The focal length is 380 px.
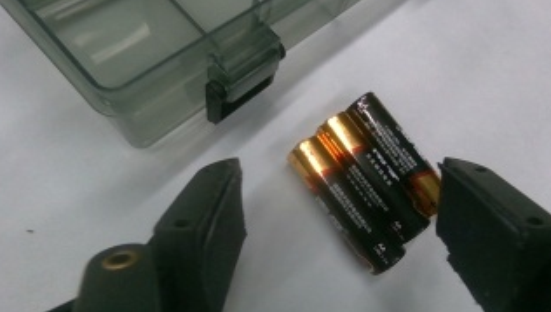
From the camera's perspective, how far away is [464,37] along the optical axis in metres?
0.171

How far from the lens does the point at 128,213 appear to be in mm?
122

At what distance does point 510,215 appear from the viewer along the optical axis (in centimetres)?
6.8

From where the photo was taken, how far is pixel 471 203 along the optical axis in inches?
3.12

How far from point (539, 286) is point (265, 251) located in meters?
0.079

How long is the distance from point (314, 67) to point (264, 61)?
0.044 m

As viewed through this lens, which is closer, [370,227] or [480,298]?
[480,298]

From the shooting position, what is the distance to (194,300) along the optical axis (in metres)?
0.069

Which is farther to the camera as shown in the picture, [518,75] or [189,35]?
[518,75]

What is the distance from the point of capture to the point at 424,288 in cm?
12.9

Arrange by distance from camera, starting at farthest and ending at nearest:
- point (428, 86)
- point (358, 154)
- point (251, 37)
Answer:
point (428, 86)
point (358, 154)
point (251, 37)

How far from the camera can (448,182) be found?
8.9 centimetres

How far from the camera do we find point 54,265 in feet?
0.375

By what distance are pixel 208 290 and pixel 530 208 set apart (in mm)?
63

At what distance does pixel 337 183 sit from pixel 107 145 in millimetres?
76

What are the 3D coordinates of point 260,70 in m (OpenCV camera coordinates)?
(-0.004, -0.025, 0.114)

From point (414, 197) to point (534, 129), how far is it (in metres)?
0.081

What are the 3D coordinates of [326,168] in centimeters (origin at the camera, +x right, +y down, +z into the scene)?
(1.7, 0.4, 12.5)

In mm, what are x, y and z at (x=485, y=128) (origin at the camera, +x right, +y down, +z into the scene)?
(90, -12, 156)

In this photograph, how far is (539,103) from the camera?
6.53 inches

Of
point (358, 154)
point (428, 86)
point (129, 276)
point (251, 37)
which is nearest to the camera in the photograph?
point (129, 276)

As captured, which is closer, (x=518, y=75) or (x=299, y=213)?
(x=299, y=213)
